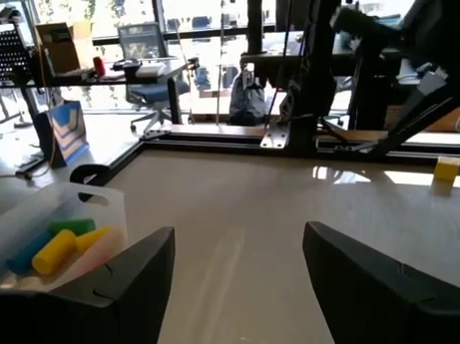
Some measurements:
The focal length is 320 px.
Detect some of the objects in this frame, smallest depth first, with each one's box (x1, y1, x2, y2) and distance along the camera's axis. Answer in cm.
1. blue cylinder: [6, 231, 54, 275]; 41.5 cm
2. yellow cylinder: [32, 229, 76, 275]; 42.2 cm
3. yellow cylinder: [76, 226, 112, 253]; 43.3 cm
4. yellow cube: [434, 157, 460, 182]; 53.2 cm
5. cardboard box: [37, 20, 95, 74]; 224.1 cm
6. gray backpack: [229, 72, 265, 127]; 308.7 cm
7. office chair: [118, 23, 190, 133]; 333.7 cm

